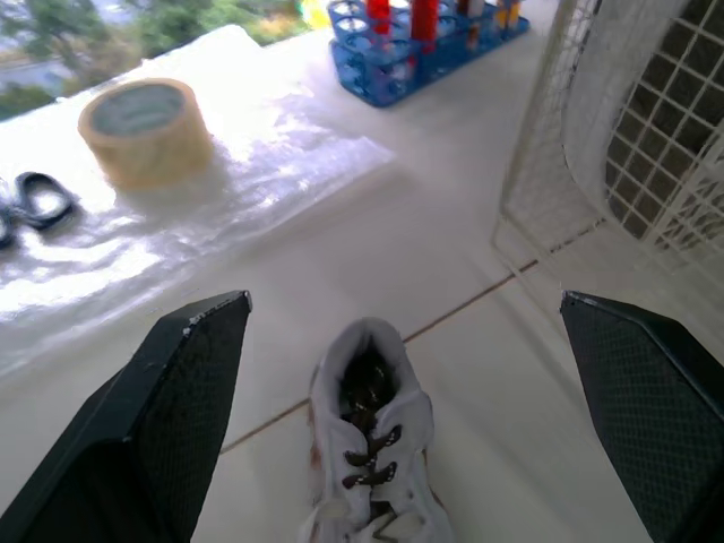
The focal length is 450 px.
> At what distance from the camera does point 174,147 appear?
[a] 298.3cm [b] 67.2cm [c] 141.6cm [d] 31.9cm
[d] 31.9cm
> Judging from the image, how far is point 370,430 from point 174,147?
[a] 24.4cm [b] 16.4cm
[a] 24.4cm
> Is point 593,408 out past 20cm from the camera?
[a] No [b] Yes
[a] No
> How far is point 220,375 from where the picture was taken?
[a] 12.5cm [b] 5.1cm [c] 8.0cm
[c] 8.0cm
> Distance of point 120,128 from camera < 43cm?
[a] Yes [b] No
[a] Yes
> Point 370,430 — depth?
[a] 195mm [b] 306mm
[a] 195mm
